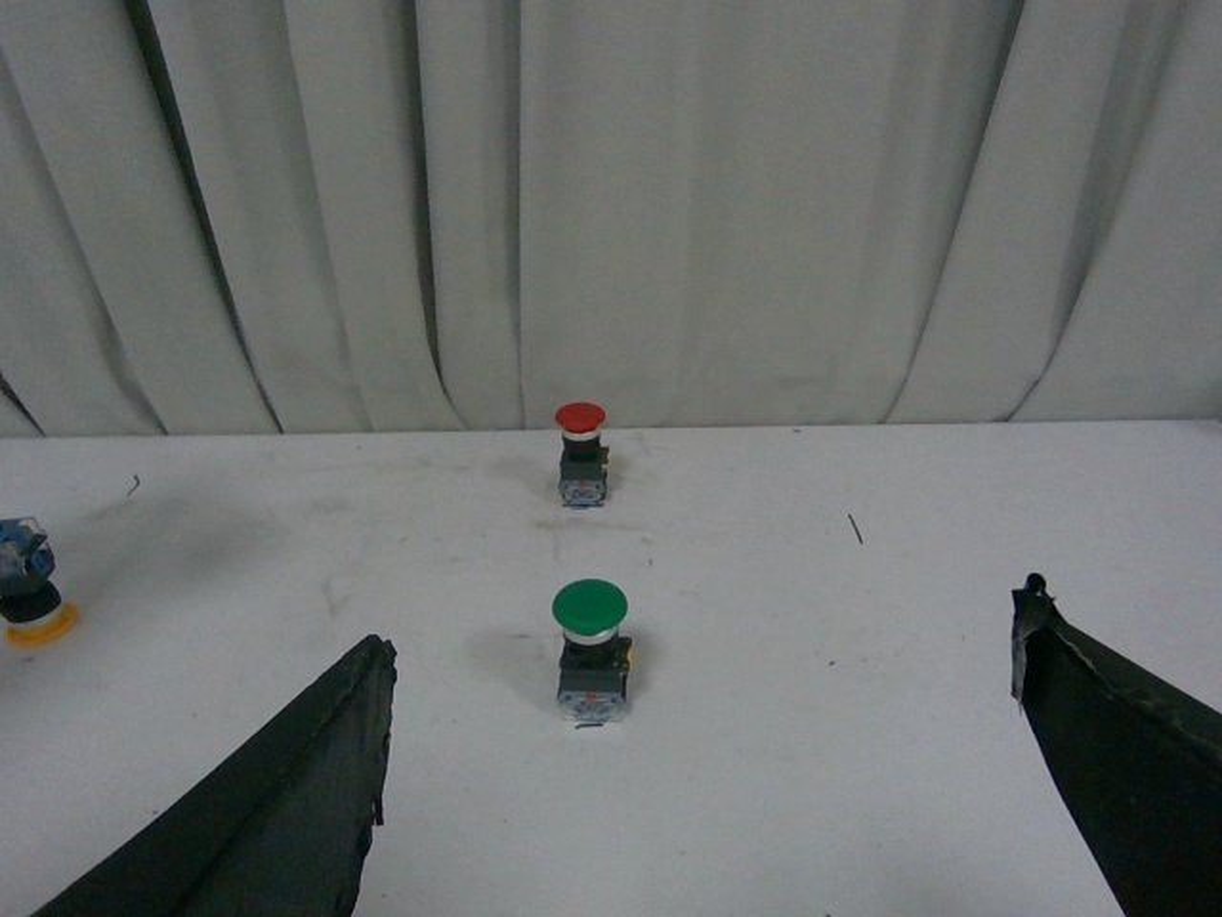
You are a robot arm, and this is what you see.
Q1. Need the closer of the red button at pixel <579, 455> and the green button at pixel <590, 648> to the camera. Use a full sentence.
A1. Between the red button at pixel <579, 455> and the green button at pixel <590, 648>, the one more in the foreground is the green button.

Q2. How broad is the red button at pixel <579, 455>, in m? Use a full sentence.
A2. To grasp the red button at pixel <579, 455>, the gripper must open about 0.035 metres.

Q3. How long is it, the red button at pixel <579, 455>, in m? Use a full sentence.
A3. At full length, the red button at pixel <579, 455> measures close to 0.081 metres.

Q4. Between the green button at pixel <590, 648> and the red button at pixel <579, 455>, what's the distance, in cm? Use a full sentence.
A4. The distance from the green button at pixel <590, 648> to the red button at pixel <579, 455> is 21.4 centimetres.

